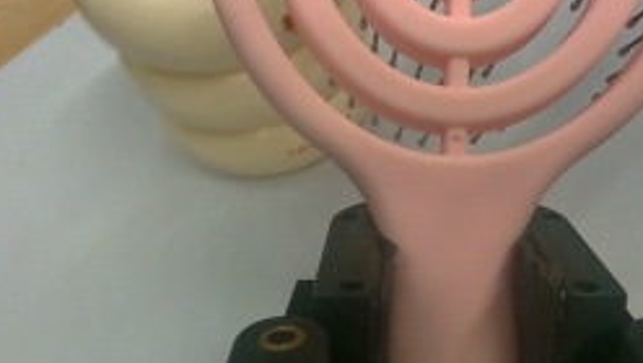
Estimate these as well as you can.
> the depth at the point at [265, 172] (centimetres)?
25.1 centimetres
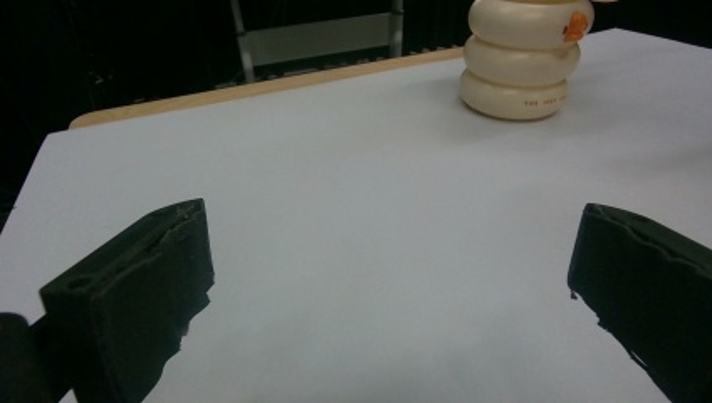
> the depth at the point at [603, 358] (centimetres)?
16.3 centimetres
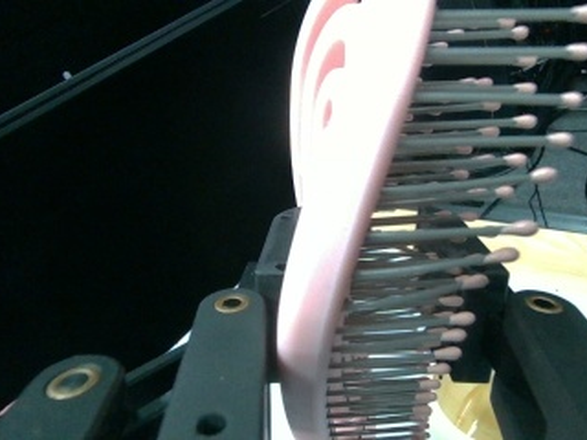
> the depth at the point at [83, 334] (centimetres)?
110.4 centimetres
